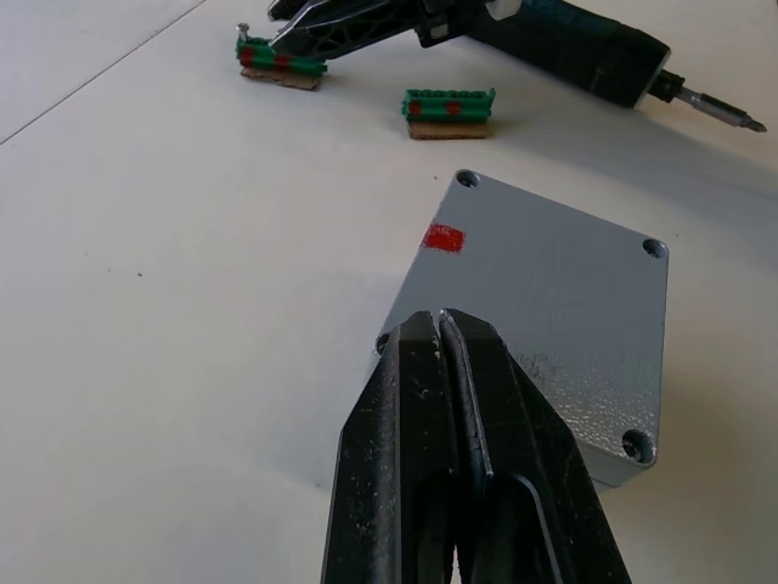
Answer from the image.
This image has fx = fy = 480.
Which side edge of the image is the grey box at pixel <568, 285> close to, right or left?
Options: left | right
right
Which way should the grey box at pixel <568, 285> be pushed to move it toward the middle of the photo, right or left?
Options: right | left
left
